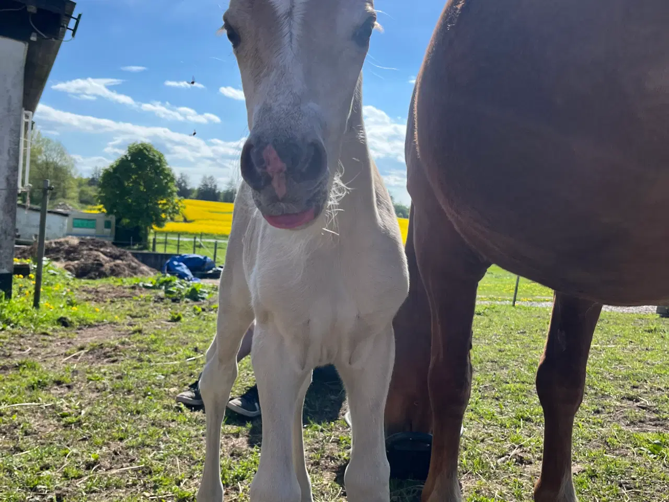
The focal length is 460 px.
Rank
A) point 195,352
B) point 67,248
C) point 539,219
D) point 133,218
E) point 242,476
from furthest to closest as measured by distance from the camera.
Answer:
point 133,218, point 67,248, point 195,352, point 242,476, point 539,219

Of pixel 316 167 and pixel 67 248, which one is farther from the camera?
pixel 67 248

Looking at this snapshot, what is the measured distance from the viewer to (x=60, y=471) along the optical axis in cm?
269

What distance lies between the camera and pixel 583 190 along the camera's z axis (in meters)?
1.06

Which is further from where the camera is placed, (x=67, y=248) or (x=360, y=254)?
(x=67, y=248)

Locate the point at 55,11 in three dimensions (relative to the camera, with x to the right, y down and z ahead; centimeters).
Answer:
(-501, -430, 820)

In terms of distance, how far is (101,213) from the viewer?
31.5 meters

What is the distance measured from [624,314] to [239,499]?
35.0 ft

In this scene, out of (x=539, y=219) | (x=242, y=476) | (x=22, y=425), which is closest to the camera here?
(x=539, y=219)

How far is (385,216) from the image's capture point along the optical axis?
6.57 feet

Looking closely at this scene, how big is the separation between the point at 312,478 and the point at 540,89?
8.08ft

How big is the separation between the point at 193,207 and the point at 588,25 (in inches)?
1674

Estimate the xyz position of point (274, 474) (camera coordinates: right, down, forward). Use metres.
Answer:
(-0.21, 0.79, 1.62)

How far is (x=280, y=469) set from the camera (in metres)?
1.62

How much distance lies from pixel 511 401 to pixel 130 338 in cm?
473

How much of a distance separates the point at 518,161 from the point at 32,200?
4682 centimetres

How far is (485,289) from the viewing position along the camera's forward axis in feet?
56.4

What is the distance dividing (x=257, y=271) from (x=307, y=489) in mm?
1248

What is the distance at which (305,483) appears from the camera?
7.62ft

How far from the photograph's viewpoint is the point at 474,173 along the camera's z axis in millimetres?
1229

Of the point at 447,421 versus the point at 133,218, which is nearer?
the point at 447,421

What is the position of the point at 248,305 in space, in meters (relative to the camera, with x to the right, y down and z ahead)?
(-0.45, 0.29, 2.39)

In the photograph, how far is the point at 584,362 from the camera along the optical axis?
2.22m
